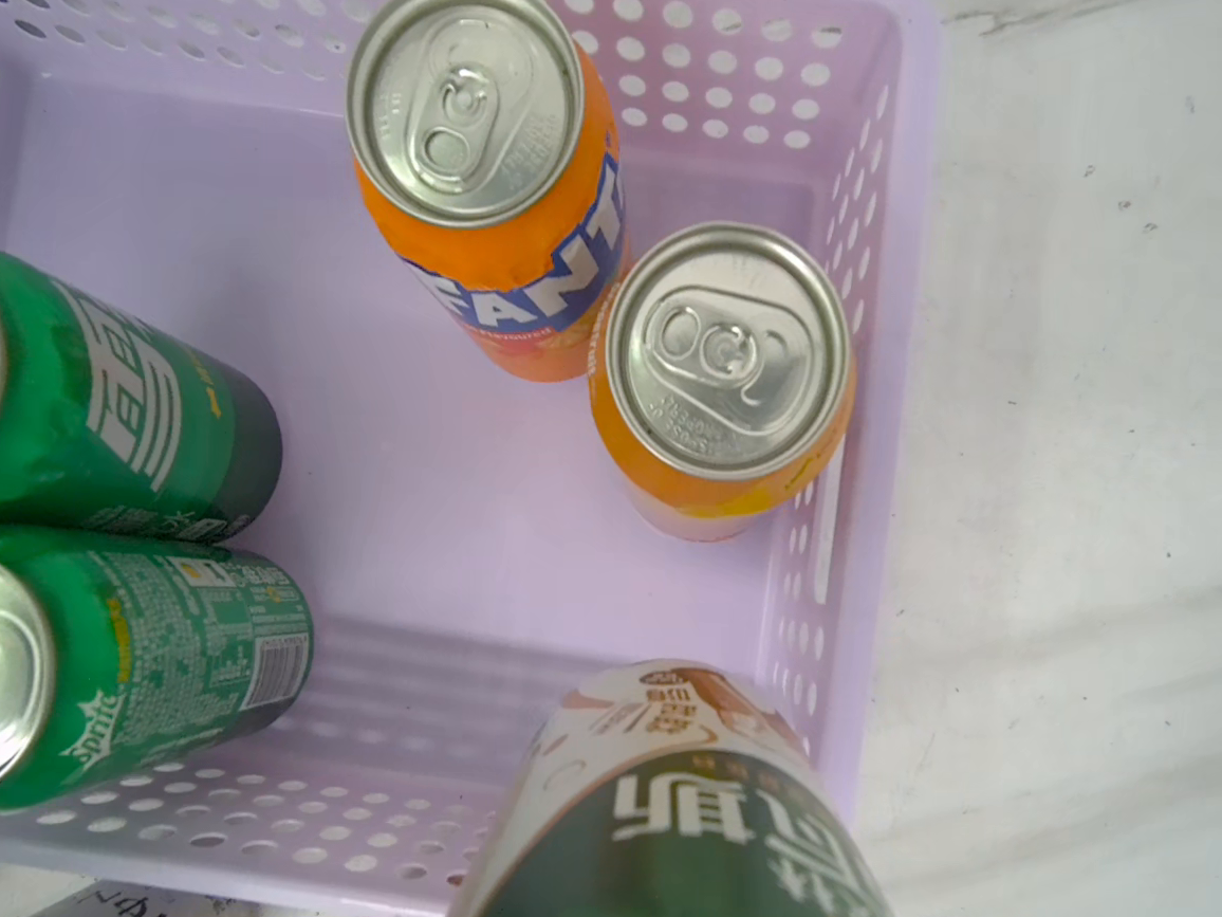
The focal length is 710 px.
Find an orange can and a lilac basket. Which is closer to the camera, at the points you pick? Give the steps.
Orange can: at (483, 134), depth ≈ 15.8 cm
Lilac basket: at (75, 95), depth ≈ 27.2 cm
Comparison: 15.8 < 27.2
Closer: orange can
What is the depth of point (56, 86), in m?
0.271
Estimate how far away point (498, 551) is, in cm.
26.8
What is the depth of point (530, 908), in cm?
7.3
